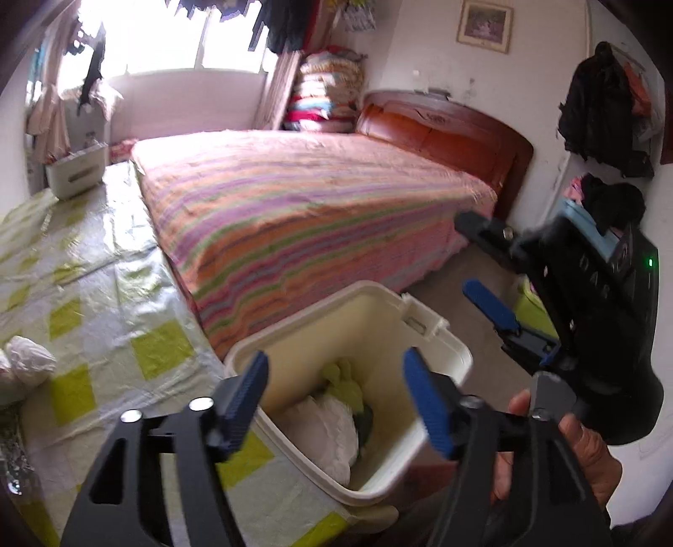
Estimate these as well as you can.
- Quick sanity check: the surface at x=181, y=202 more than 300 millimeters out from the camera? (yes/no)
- yes
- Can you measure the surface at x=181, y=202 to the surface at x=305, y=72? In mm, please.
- 2610 millimeters
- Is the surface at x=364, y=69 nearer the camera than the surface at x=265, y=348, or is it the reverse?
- the surface at x=265, y=348
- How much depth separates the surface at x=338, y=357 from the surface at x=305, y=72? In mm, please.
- 1644 millimeters
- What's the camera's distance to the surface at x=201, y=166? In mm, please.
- 614 millimeters
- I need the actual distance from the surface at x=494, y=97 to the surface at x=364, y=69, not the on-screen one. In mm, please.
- 1403 millimeters
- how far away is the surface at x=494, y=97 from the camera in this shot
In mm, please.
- 1338 millimeters
